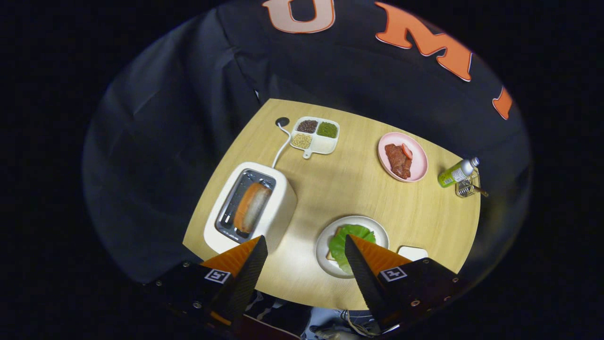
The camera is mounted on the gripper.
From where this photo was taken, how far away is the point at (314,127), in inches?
The camera is 20.8 inches from the point at (314,127).

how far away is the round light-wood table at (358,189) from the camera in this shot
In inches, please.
It's about 17.1 inches away.

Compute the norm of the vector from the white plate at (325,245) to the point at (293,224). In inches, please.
Best guess: 4.3 inches.

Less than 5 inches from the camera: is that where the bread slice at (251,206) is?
No

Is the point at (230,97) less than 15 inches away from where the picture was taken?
No

